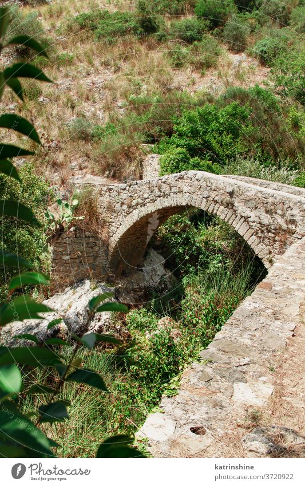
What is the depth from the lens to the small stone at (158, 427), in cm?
296.5
